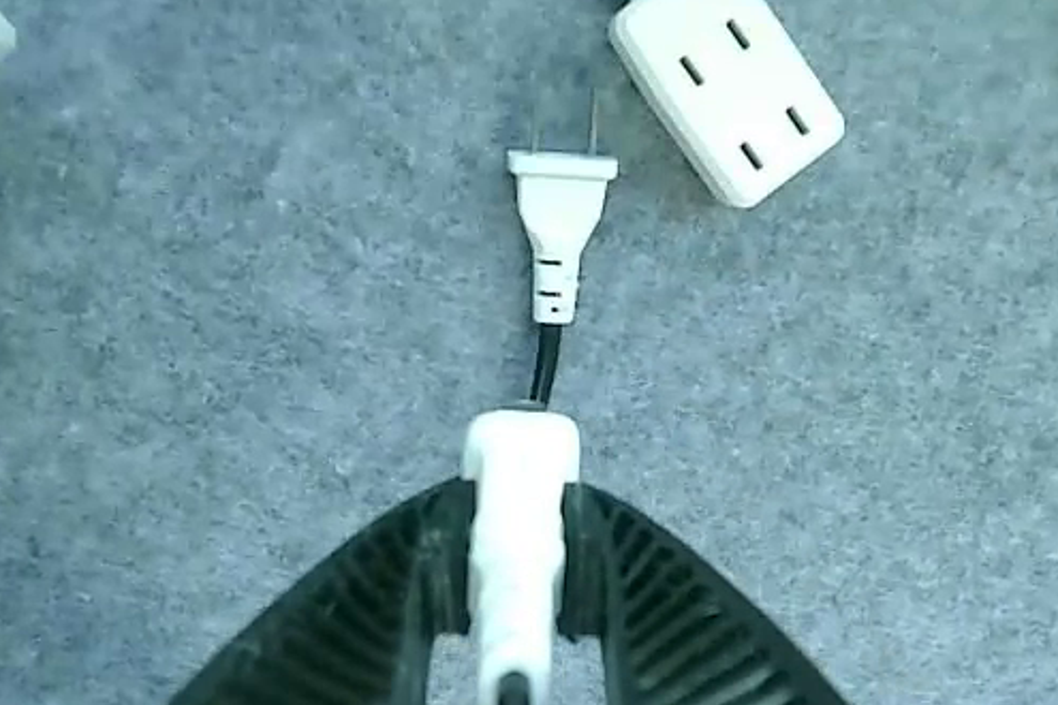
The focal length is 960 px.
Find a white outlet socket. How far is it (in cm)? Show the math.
Location: (727, 77)
Edges: (654, 108), (776, 22)
Size in pixels = √((776 − 654)² + (108 − 22)²) = 149 px
Physical size ≈ 3.1 cm
Distance = focal length × physical size ÷ size in pixels = 960 × 3.1 ÷ 149 = 20.0 cm
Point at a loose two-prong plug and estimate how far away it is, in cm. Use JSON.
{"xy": [563, 208], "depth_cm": 21.4}
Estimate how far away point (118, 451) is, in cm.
22.5
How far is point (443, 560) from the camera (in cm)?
11.4
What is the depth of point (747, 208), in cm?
23.0
